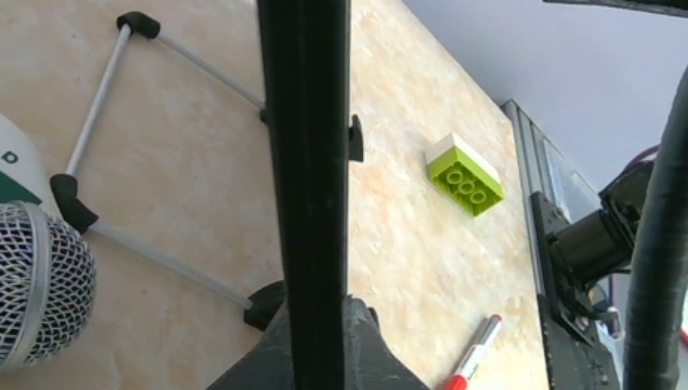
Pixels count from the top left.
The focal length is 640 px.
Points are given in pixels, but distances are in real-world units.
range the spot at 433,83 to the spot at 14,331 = 577 mm
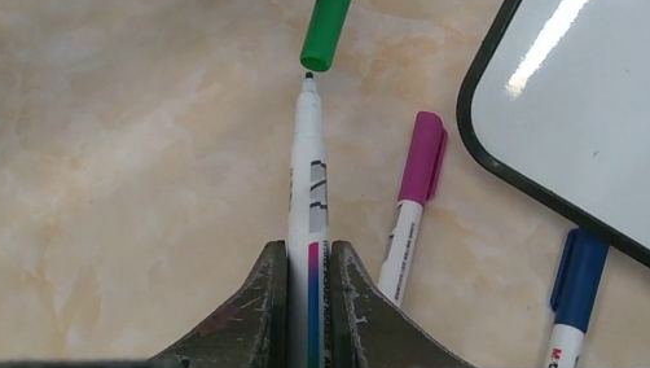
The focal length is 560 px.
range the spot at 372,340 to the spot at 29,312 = 189 mm
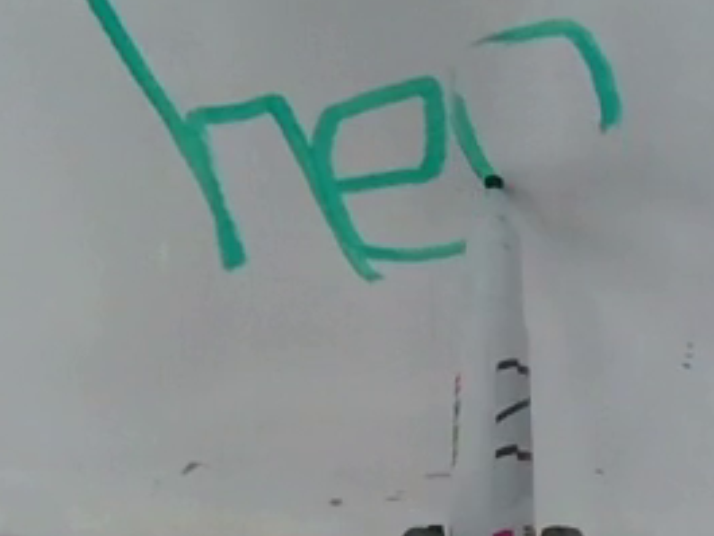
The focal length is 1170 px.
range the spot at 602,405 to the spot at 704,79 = 74 mm
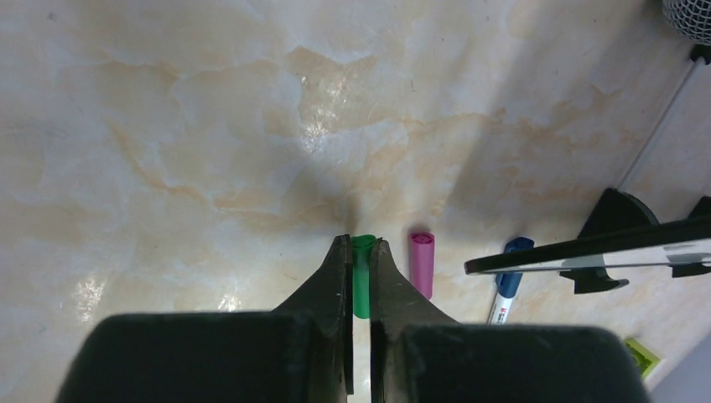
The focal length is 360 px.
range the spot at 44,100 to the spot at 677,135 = 325 mm
